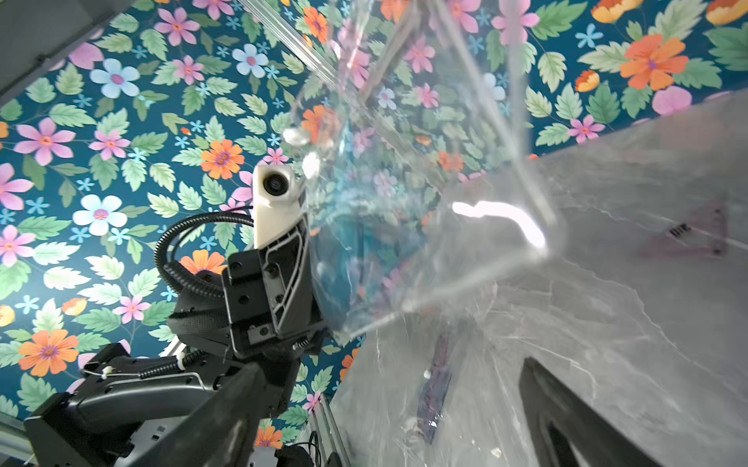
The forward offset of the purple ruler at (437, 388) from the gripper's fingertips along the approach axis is 22.3cm.
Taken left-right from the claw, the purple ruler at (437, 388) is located 8.7cm right.
